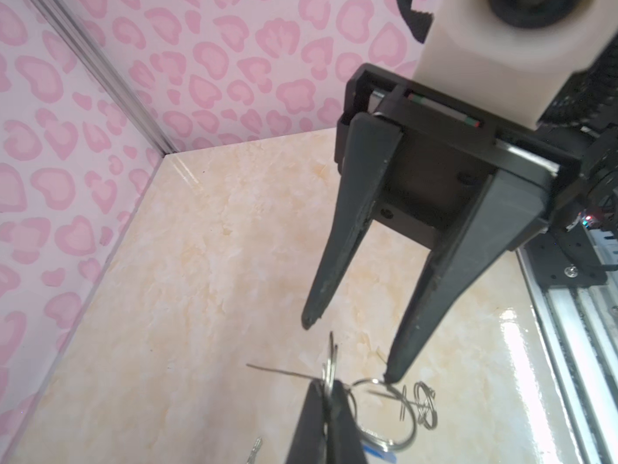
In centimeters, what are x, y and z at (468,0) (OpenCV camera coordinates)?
(4.1, -5.6, 7.3)

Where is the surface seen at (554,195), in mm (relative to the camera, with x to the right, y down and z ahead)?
(97, -14, 111)

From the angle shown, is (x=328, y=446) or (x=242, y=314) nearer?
(x=328, y=446)

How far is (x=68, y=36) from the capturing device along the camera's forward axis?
57.1 cm

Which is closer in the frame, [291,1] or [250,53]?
[291,1]

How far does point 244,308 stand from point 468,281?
40.3cm

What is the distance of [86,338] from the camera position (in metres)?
0.51

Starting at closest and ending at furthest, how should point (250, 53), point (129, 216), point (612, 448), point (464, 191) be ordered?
point (464, 191) < point (612, 448) < point (250, 53) < point (129, 216)

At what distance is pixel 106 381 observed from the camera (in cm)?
45.8

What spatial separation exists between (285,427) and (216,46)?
24.91 inches

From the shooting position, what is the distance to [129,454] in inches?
15.41

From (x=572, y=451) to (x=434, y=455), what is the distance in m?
0.13

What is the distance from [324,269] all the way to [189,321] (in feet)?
1.41

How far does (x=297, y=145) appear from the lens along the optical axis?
631mm

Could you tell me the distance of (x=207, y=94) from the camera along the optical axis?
26.64 inches

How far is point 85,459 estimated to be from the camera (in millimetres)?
405

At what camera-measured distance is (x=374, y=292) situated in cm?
41.2

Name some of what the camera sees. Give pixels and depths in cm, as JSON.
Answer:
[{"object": "silver key", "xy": [249, 459], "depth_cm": 34.7}]
